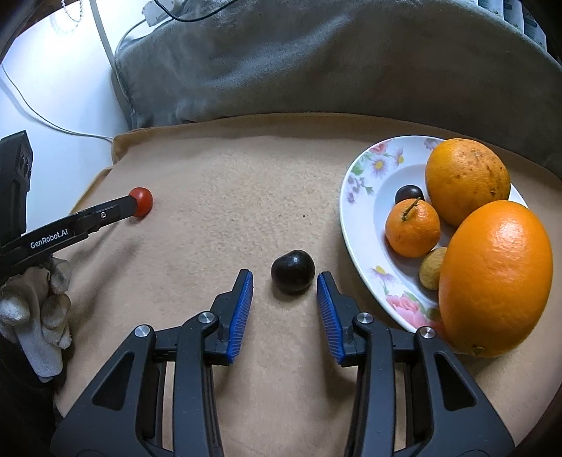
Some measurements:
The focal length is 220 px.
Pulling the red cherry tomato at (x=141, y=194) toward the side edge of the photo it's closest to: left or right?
left
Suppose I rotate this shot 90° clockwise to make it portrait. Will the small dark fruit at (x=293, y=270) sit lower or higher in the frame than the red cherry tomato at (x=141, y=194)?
lower
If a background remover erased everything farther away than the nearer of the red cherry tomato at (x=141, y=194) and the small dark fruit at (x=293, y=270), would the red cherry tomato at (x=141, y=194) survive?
no
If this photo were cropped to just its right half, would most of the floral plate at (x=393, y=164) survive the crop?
yes
